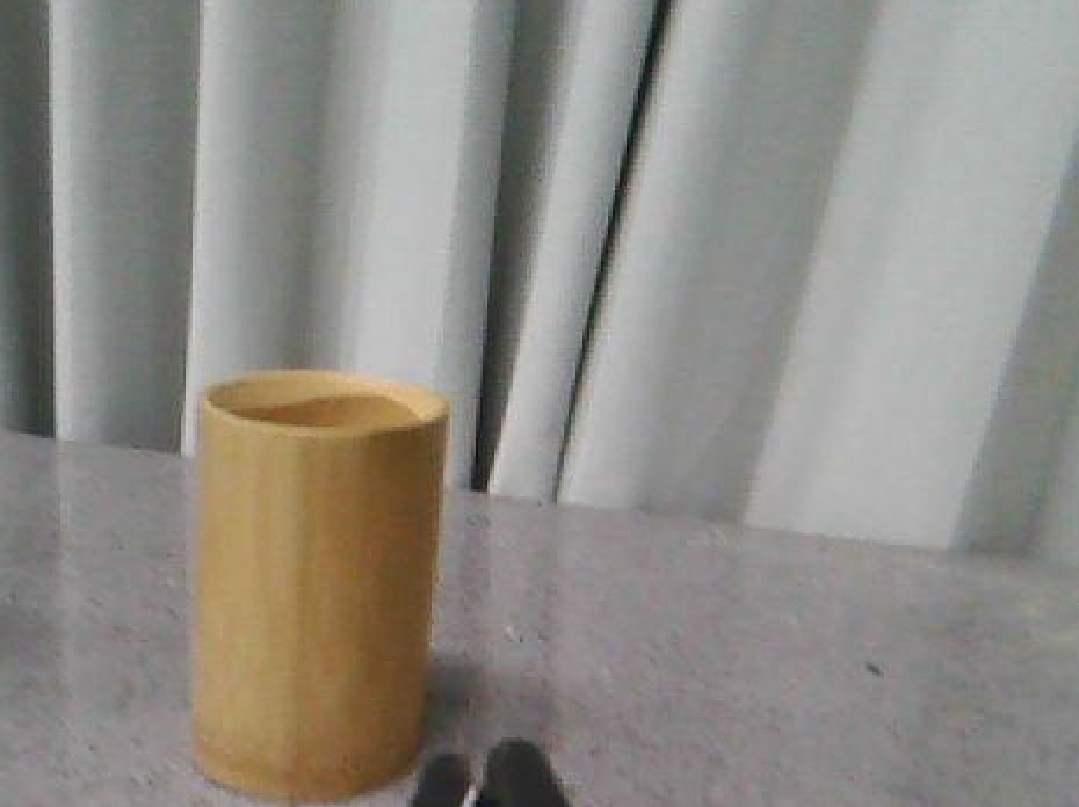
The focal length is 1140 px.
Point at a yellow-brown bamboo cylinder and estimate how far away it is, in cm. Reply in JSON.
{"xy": [321, 462], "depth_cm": 32.7}
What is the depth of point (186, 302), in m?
0.74
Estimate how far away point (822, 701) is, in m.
0.47
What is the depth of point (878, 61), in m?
0.63
